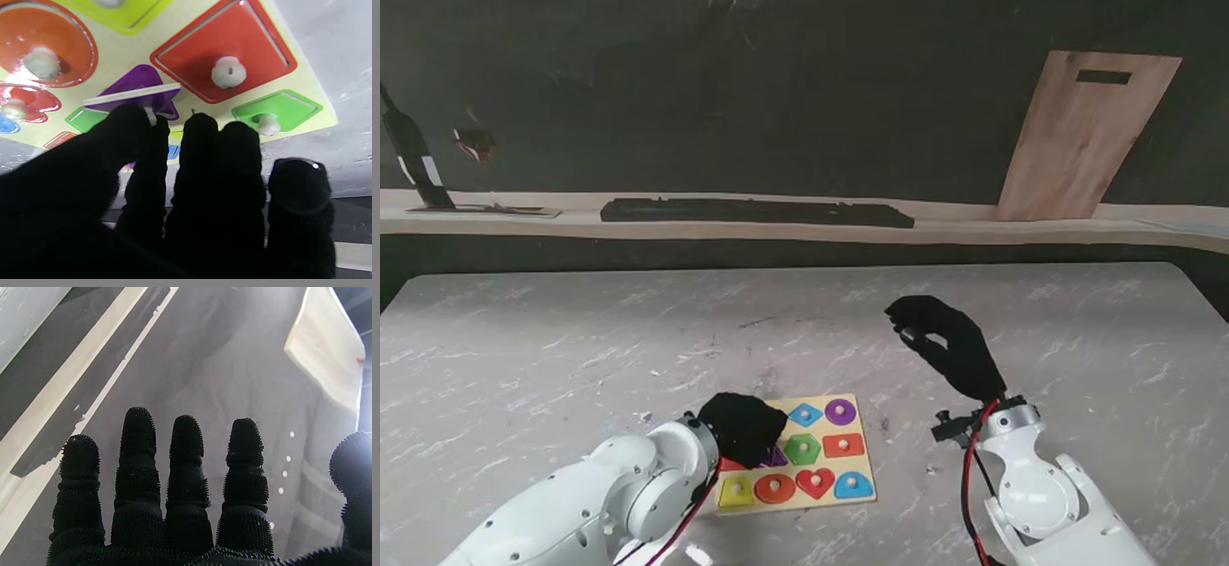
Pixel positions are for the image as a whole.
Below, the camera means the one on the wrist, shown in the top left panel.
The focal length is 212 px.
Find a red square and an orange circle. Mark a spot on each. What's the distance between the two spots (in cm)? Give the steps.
Red square: pixel (223, 58), depth ≈ 9.1 cm
Orange circle: pixel (38, 43), depth ≈ 9.2 cm
Gap in the image plane ≈ 8.2 cm
Depth gap = 9.2 - 9.1 = 0.1 cm
Straight-line distance = sqrt(gap in the image plane^2 + depth gap^2) = sqrt(8.2^2 + 0.1^2) = 8.2 cm
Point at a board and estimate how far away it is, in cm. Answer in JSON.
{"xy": [122, 51], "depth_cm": 9.4}
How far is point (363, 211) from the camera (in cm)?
35.7
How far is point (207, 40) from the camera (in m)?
0.086
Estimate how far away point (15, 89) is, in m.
0.124
